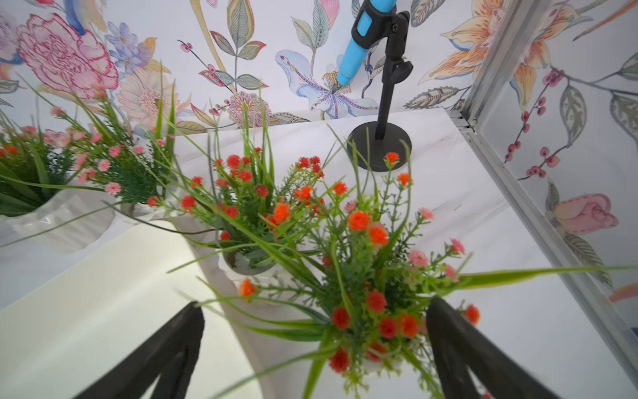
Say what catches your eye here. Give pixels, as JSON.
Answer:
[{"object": "red-orange plant", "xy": [363, 321]}]

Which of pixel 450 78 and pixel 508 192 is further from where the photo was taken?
pixel 450 78

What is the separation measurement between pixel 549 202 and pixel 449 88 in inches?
9.85

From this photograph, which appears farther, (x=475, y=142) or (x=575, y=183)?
(x=475, y=142)

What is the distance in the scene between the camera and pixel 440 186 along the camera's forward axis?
0.345 meters

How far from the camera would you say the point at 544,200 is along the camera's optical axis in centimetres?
34.9

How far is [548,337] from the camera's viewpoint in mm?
224

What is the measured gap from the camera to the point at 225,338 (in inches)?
9.77

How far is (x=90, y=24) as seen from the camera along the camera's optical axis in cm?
35.1

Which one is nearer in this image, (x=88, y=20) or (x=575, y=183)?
(x=575, y=183)

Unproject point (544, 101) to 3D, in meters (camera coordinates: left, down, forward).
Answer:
(-0.355, -0.126, 0.340)

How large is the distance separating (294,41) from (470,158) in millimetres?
346

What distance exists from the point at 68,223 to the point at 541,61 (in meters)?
0.722

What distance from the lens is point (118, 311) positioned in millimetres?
277

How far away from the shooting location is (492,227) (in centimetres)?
29.6

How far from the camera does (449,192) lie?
13.21 inches

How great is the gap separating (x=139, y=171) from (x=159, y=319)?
0.545ft

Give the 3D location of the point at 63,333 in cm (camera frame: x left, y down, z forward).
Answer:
(29.4, 15.8, 26.4)
